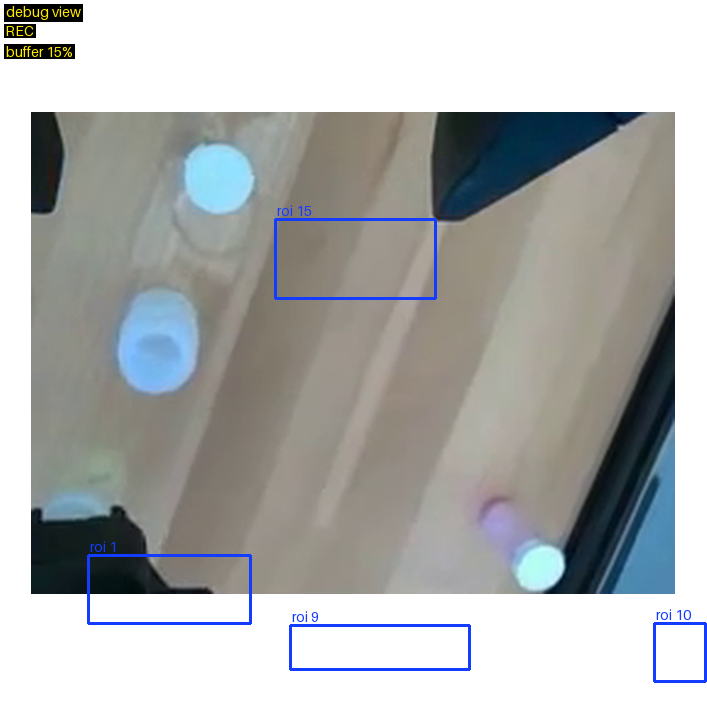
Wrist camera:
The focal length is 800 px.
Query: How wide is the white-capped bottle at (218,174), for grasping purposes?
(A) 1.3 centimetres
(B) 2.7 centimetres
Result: B
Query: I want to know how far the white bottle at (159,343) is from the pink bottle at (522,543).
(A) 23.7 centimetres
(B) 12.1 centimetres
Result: A
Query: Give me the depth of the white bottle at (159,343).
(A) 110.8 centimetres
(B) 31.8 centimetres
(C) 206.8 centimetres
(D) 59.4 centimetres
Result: B
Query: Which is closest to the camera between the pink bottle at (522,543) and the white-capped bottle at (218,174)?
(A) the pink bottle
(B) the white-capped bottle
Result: B
